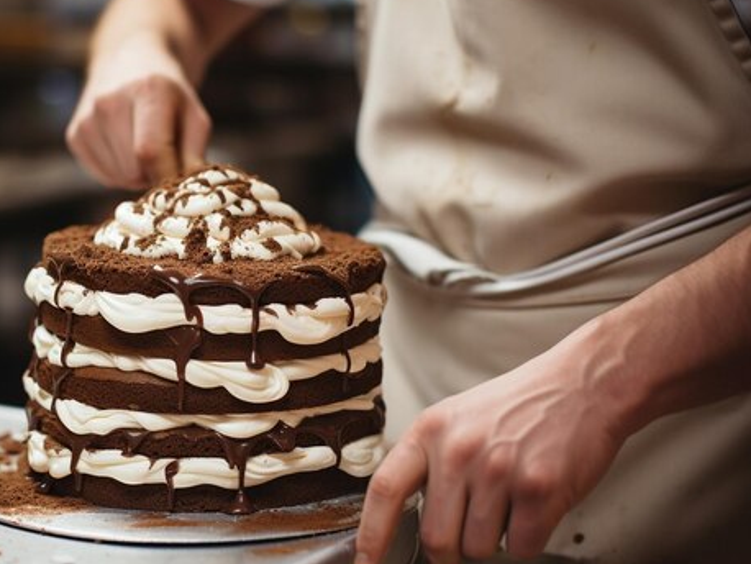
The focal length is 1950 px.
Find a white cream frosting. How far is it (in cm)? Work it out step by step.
Pixel: (213, 317)
Edge pixels: (27, 294), (377, 317)
Size in pixels = √((377 − 27)² + (317 − 294)²) = 351 px
Physical size ≈ 19.9 cm
Depth = focal length × physical size / size in pixels = 1950 × 19.9 / 351 = 110.6 cm
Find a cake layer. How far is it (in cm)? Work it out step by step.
Pixel: (177, 420)
Edge pixels: (30, 404), (381, 410)
Size in pixels = √((381 − 30)² + (410 − 404)²) = 351 px
Physical size ≈ 20.1 cm
Depth = focal length × physical size / size in pixels = 1950 × 20.1 / 351 = 111.7 cm
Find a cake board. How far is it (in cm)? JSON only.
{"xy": [141, 520], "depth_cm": 110.2}
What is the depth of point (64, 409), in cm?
113.2
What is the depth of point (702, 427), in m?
1.238
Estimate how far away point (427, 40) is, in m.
1.347
